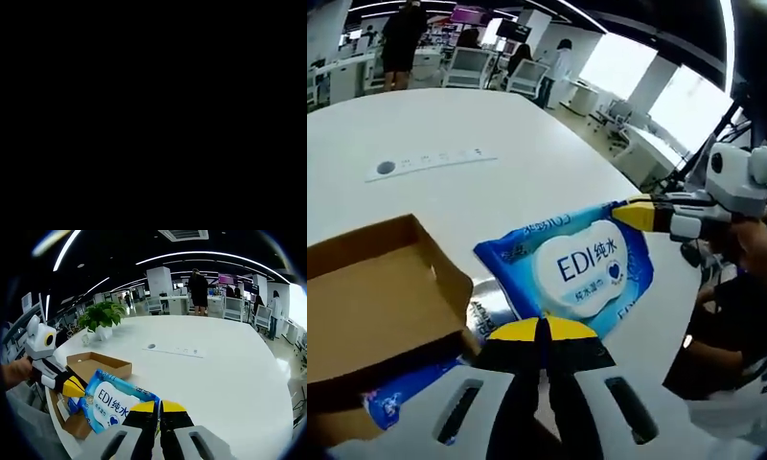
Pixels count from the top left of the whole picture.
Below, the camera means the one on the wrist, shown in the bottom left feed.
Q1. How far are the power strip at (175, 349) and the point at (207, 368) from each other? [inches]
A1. 6.8

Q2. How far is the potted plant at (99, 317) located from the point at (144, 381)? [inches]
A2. 21.8

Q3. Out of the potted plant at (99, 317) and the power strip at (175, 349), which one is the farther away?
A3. potted plant

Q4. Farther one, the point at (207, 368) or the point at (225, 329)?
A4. point at (225, 329)

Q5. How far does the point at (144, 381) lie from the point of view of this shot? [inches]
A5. 13.0

